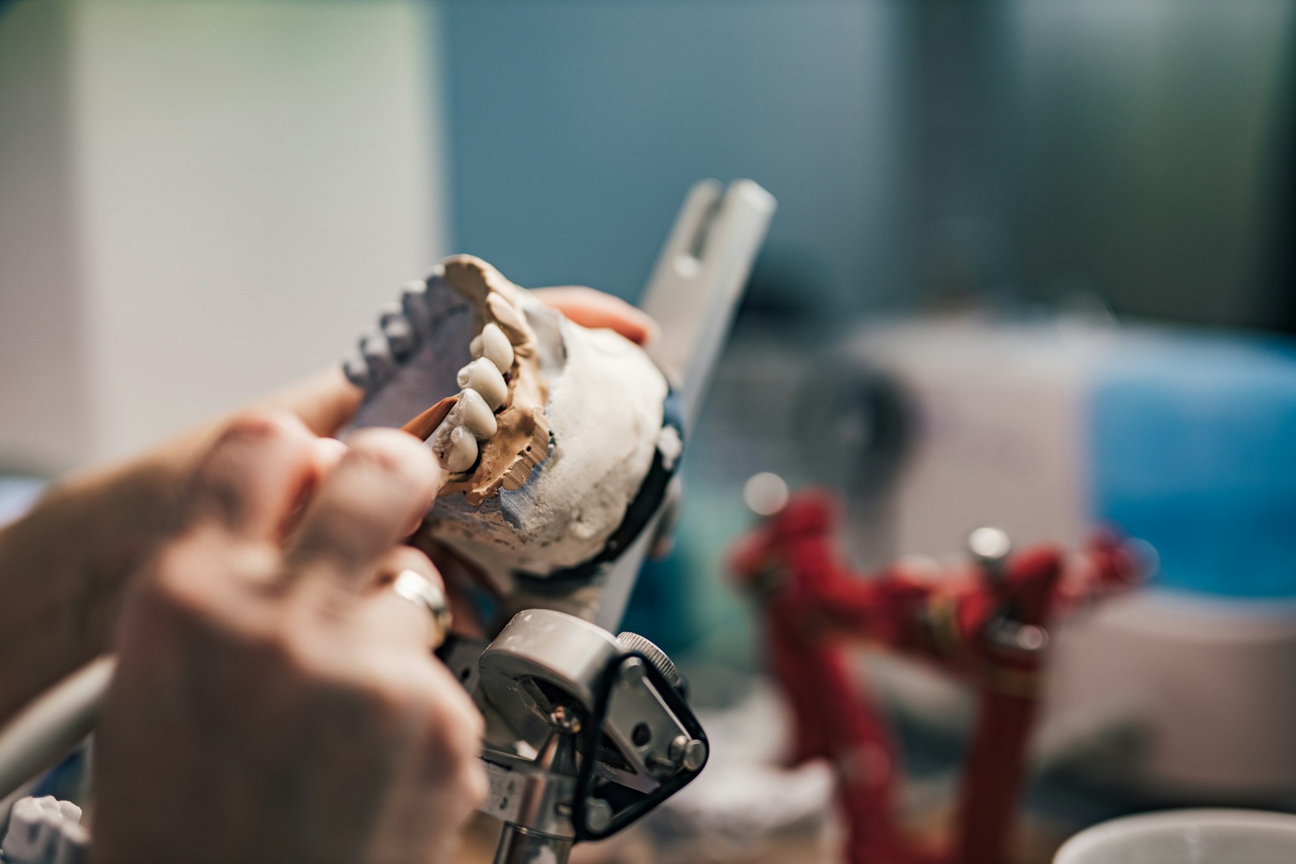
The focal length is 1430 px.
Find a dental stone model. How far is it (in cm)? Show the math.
Location: (521, 424)
Endpoints: (404, 287), (622, 546)
Size in the image = √((622 − 404)² + (546 − 287)²) = 339 px
Real size ≈ 6.8 cm
Depth = focal length × real size ÷ size in the image = 1430 × 6.8 ÷ 339 = 28.7 cm
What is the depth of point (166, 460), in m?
0.360
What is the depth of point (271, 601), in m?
0.212
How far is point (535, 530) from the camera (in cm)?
28.1
